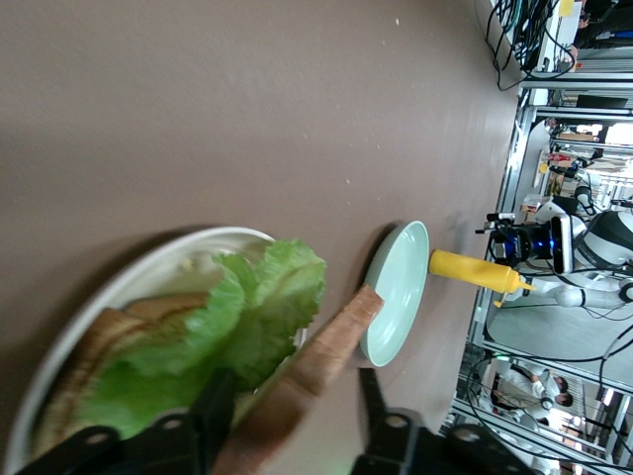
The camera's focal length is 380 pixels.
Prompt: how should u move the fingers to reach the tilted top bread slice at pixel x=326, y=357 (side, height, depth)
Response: The tilted top bread slice is 1.3 cm right, 1.8 cm up and 1.3 cm back.

